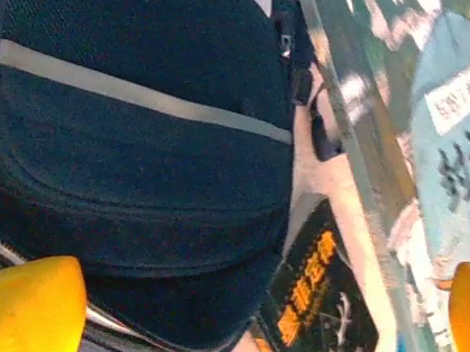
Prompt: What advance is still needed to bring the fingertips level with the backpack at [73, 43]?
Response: Roughly 140 mm.

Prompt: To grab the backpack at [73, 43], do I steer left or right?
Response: Left.

